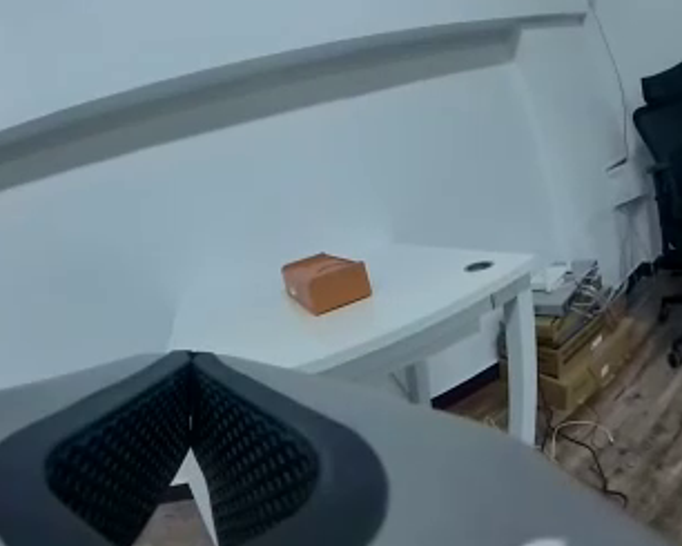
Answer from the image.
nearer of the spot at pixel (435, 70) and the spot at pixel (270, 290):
spot at pixel (270, 290)
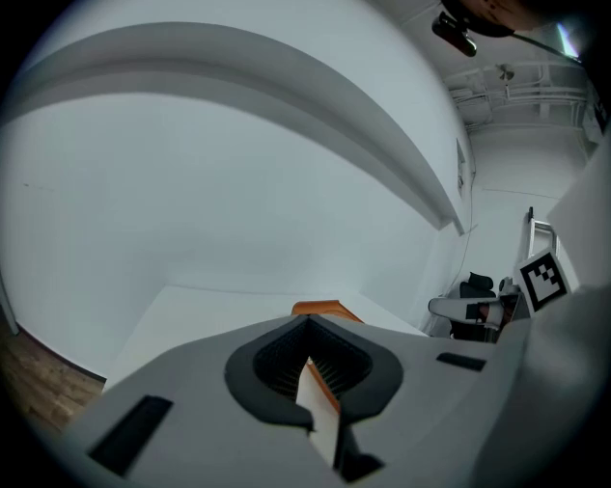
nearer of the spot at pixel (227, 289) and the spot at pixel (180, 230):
spot at pixel (180, 230)
